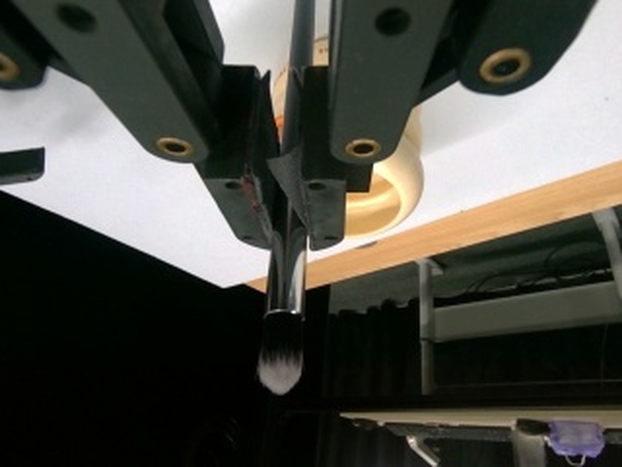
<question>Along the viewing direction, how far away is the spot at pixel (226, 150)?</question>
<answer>Approximately 7.9 centimeters.</answer>
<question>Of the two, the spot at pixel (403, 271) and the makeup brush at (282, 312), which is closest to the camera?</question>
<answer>The closer one is the makeup brush at (282, 312).</answer>
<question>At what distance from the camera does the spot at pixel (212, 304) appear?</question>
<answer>Estimated at 144.5 centimeters.</answer>
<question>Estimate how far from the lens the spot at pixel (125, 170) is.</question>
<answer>Depth: 42.5 centimeters.</answer>
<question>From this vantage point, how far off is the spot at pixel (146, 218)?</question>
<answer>The camera is 50.3 centimeters from the spot at pixel (146, 218).</answer>
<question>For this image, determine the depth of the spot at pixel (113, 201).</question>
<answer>The camera is 47.8 centimeters from the spot at pixel (113, 201).</answer>
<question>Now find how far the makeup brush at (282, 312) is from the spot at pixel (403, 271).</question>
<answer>Approximately 209.6 centimeters.</answer>
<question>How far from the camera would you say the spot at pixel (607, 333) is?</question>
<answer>It's roughly 143.3 centimeters from the lens.</answer>
